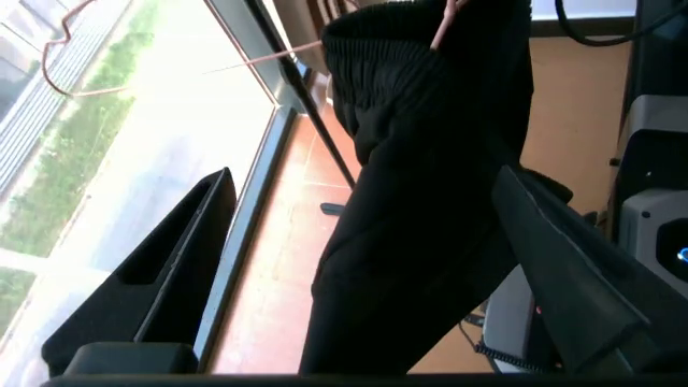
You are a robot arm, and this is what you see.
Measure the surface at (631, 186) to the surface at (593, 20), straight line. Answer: 135.3cm
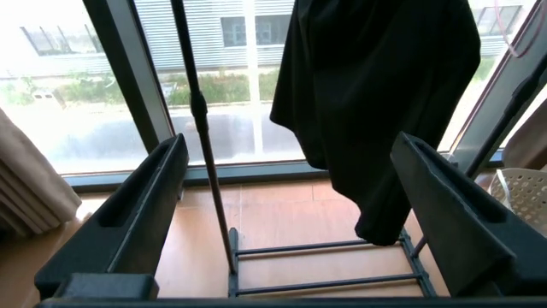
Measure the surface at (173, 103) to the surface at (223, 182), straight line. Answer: 48.6cm
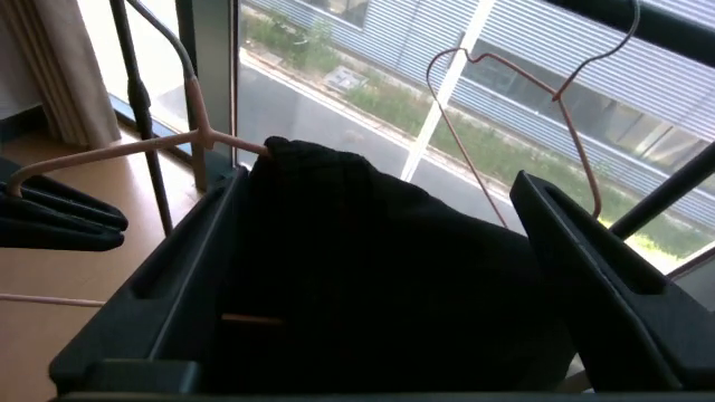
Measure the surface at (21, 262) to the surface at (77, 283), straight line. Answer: 18.8cm
